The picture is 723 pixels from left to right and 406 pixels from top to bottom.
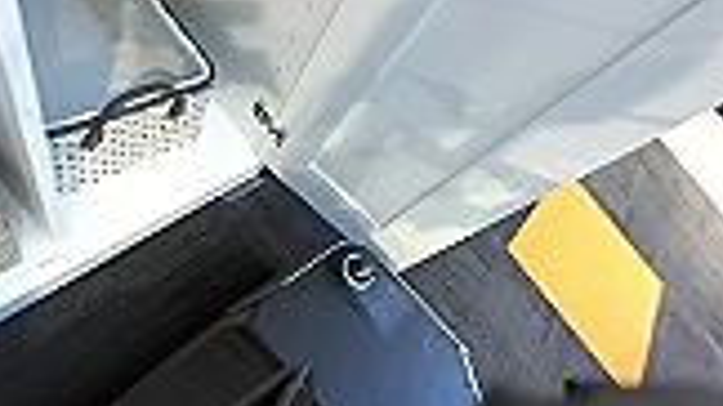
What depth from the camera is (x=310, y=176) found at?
82.3 centimetres

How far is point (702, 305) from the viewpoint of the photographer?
1.75 m

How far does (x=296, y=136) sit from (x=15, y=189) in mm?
429

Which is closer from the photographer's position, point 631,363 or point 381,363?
point 381,363

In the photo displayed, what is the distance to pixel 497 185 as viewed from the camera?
0.60 m

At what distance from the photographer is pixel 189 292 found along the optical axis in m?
0.74

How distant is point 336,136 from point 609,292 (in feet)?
4.15

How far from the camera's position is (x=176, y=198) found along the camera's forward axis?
728 mm

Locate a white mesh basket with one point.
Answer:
(109,100)

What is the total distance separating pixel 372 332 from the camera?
57.9 centimetres

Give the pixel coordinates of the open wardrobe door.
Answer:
(484, 100)

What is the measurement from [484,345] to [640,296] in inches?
34.81

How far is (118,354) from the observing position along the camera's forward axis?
641mm

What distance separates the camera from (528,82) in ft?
1.60

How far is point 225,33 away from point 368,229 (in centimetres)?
45.6

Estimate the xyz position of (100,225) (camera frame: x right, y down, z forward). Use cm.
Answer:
(-42.1, 3.6, 64.2)

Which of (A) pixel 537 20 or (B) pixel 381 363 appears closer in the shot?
(A) pixel 537 20

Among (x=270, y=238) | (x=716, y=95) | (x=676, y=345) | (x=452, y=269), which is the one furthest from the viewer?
(x=676, y=345)

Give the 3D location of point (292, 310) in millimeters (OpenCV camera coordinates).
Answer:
(-95, 148, 548)
